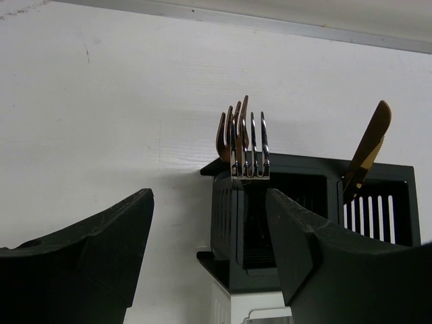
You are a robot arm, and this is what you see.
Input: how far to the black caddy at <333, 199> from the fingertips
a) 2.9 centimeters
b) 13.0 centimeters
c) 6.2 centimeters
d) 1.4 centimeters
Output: b
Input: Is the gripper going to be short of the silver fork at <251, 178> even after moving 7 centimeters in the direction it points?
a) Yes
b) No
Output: b
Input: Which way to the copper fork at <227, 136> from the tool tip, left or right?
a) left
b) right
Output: b
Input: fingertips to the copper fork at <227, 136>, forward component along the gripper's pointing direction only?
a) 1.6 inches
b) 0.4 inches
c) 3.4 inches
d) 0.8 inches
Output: a
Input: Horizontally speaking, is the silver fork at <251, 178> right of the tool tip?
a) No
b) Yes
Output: b
